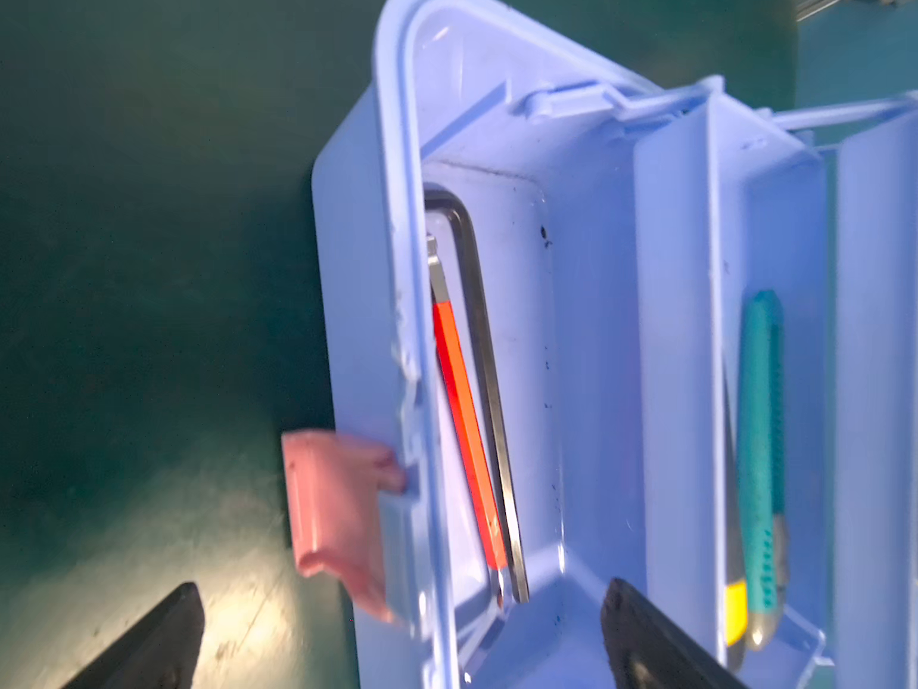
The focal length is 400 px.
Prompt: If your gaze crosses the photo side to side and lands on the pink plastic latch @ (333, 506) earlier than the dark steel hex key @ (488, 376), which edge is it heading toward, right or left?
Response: Right.

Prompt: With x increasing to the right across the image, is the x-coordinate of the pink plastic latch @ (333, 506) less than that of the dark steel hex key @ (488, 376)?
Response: Yes.

